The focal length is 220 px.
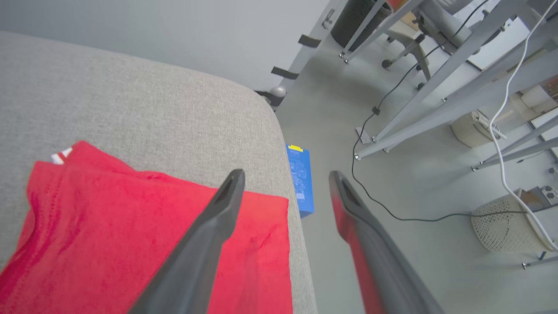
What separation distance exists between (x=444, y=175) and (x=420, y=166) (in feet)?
1.01

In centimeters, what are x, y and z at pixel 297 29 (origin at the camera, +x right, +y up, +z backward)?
(4.0, 24.8, -41.5)

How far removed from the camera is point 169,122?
258 millimetres

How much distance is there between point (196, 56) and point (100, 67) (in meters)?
0.21

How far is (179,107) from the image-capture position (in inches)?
10.93

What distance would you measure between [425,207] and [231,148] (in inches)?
60.69

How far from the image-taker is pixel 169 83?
0.29 metres

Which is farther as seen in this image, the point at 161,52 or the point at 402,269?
the point at 161,52

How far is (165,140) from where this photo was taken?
0.24 metres

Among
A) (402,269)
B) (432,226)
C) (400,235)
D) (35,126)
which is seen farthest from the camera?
(432,226)

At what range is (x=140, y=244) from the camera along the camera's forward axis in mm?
186

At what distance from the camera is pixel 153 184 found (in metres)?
0.21

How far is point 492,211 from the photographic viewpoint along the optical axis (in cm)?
138.3

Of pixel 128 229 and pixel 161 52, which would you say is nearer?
pixel 128 229

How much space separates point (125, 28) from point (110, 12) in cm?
3.0

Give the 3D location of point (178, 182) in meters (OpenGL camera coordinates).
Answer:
(-0.104, -0.027, -0.225)

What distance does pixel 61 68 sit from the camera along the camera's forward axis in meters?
0.23
